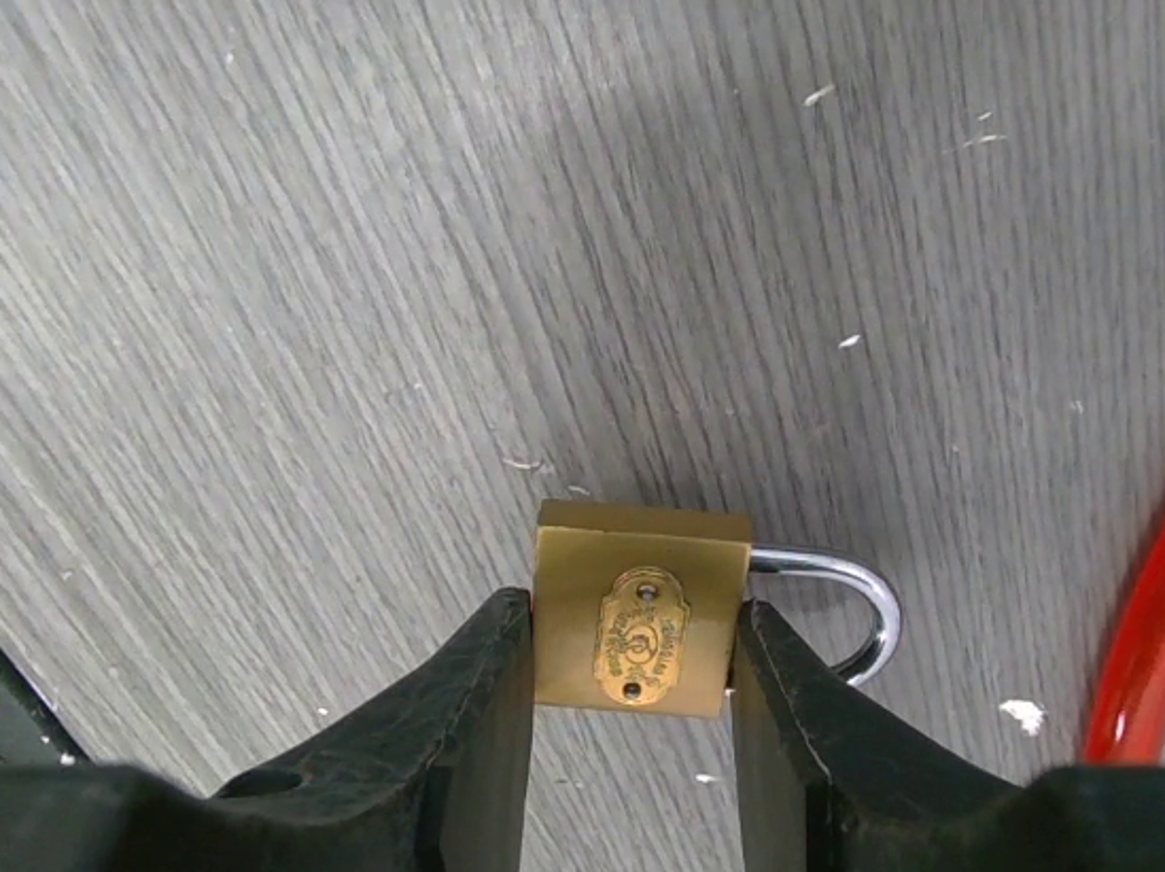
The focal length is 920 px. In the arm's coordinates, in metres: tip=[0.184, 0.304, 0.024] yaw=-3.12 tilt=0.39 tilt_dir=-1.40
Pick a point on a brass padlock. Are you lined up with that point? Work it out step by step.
Brass padlock: at (639, 567)
Going straight down, the gripper lands at: (635, 615)
Error right in the image ≈ 0.001 m
Error up in the image ≈ 0.014 m
Image right, in the arm's axes = (cos(yaw), sin(yaw)) = (cos(-3.12), sin(-3.12)) = (-1.000, -0.022)
Image up, in the arm's axes = (-sin(yaw), cos(yaw)) = (0.022, -1.000)
Move = error right × image right + error up × image up = 0.001 × (-1.000, -0.022) + 0.014 × (0.022, -1.000) = (-0.001, -0.014) m
Target = tip + move = (0.184, 0.304) + (-0.001, -0.014) = (0.183, 0.290) m
Distance to move = √((-0.001)² + (-0.014)²) = 0.014 m
Lined up (within 0.02 m)? 0.014 < 0.02, so yes
